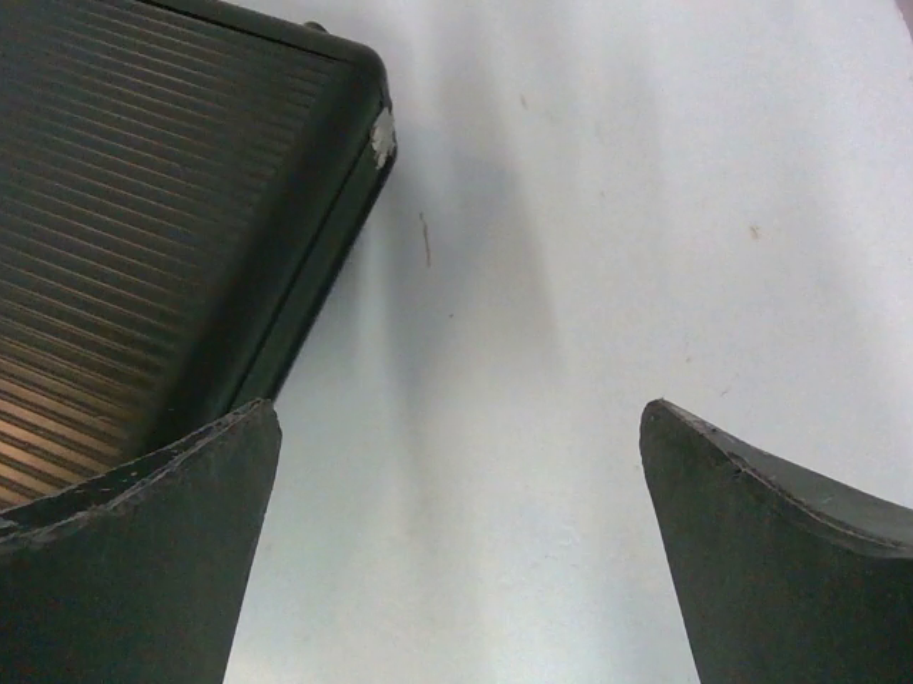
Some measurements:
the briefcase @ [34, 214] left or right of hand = left
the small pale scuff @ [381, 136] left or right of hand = left
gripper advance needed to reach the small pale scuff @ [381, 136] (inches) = 5.0
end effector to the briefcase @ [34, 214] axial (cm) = 7.1
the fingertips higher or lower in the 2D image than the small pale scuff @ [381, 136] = lower
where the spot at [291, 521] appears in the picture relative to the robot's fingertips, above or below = below
